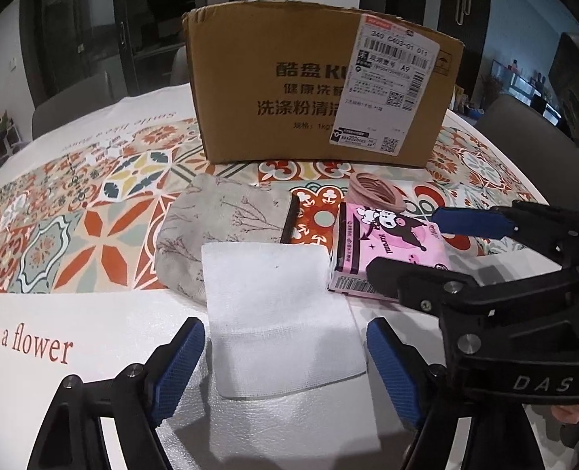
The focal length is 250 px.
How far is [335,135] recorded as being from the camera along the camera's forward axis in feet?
0.687

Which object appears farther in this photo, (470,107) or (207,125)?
(470,107)

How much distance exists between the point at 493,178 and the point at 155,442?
0.417m

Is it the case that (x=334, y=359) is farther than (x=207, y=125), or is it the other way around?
(x=207, y=125)

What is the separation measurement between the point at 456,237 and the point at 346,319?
12.7 centimetres

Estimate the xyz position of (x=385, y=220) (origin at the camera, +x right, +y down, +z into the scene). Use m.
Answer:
(0.058, -0.010, 0.143)

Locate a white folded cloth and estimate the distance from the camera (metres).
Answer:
(281, 312), 0.126 metres

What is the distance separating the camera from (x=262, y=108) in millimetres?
185

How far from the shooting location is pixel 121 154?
0.858ft

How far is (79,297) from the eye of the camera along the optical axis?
127 millimetres

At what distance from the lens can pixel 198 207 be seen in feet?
0.529

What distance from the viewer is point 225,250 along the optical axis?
0.127 metres

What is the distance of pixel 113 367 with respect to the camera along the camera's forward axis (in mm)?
100

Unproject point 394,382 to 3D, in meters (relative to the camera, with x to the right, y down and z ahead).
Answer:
(0.039, 0.053, 0.074)

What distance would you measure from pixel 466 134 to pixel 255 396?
1.717ft

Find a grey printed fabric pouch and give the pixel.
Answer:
[228, 231]

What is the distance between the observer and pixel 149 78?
2390 millimetres

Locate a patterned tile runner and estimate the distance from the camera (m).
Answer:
(86, 206), 0.191 m

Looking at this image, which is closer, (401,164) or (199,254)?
(199,254)

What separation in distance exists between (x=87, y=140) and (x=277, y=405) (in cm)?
50.1
